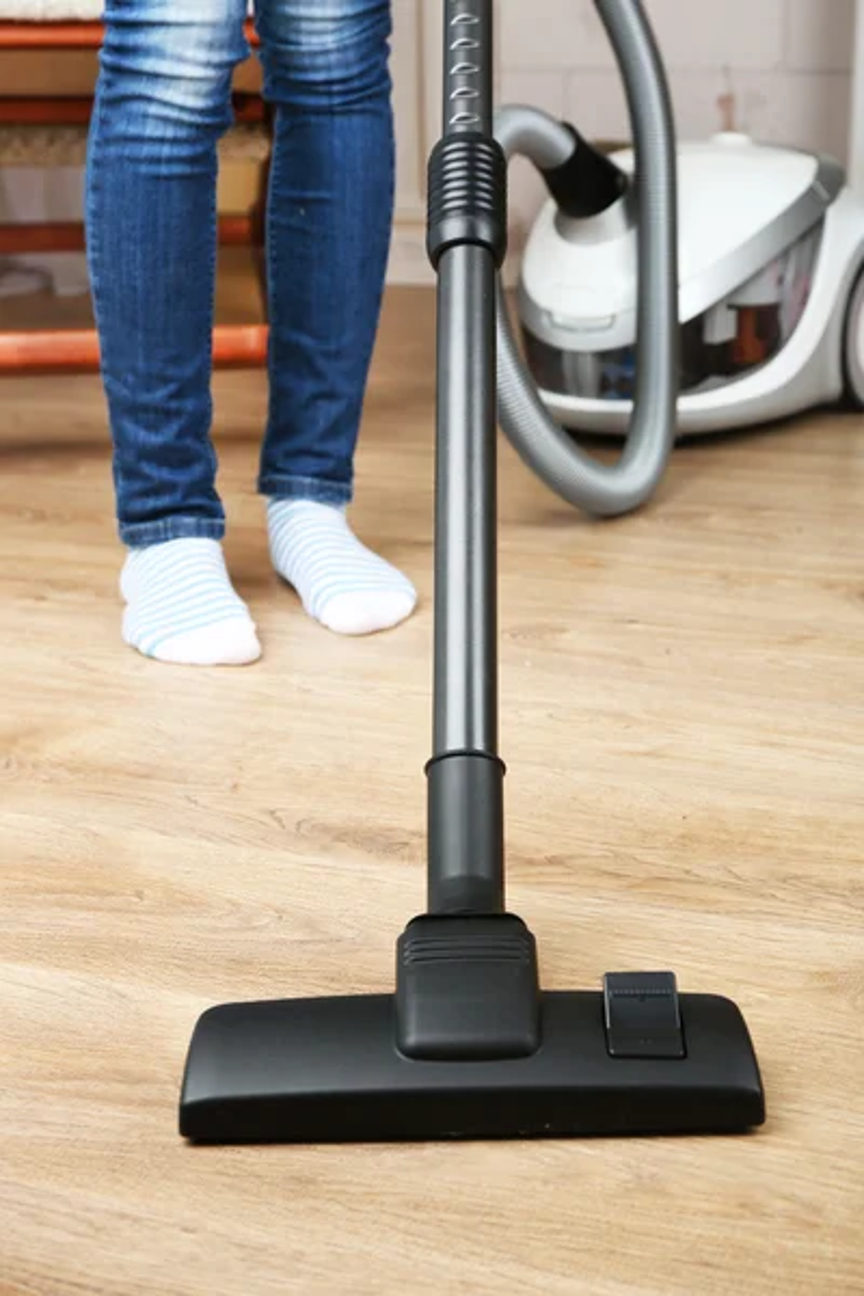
Assess if the vacuum cleaner nozzle at pixel (474, 1055) is at a larger distance from the camera than point (666, 692). True or false?
False.
Please tell me whether point (679, 865) or the black plastic joint at pixel (467, 990) is farther from the camera. Reply in plain English.
Depth comparison of point (679, 865) and the black plastic joint at pixel (467, 990): the farther is point (679, 865).
Find the depth of the foot pedal button at pixel (642, 1016). Reply in plain English.
The foot pedal button at pixel (642, 1016) has a depth from the camera of 1.22 m.
Point (461, 273): more than 2.4 m from the lens or not? True or false?
False.
Taking 0.8 m as the threshold, is point (126, 992) beyond it from the camera? True or false?
True.
